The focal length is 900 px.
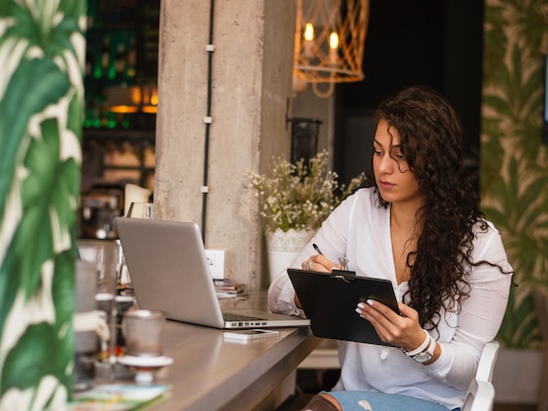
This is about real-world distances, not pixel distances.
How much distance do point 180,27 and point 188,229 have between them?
61.0 inches

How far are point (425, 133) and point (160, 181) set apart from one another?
4.48ft

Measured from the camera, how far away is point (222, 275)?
338 cm

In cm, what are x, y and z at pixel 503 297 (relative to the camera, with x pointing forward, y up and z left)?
(250, -26, -64)

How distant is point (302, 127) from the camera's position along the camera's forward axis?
4170mm

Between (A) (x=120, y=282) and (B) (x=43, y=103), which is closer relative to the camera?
(B) (x=43, y=103)

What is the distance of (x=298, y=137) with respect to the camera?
164 inches

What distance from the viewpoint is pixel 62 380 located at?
129cm

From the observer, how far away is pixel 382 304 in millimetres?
2231

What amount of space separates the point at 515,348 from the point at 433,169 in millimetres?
5351

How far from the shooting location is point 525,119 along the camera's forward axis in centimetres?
748

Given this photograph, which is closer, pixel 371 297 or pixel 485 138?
pixel 371 297

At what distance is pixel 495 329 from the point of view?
2505mm

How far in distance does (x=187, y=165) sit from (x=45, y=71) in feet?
7.72

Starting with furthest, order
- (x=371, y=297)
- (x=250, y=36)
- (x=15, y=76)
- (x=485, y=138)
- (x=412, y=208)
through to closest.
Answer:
(x=485, y=138) > (x=250, y=36) > (x=412, y=208) > (x=371, y=297) > (x=15, y=76)

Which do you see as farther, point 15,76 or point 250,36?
point 250,36

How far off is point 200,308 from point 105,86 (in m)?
5.56

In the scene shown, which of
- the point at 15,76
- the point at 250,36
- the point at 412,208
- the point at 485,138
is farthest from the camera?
the point at 485,138

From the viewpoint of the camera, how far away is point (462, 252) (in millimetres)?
2524

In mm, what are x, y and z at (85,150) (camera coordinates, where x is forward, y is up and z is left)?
(7628, 463, 1594)

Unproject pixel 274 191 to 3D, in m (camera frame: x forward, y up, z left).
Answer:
(3.42, 0.05, 0.00)

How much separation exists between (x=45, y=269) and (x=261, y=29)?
242 centimetres

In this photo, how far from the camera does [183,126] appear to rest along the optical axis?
11.7ft
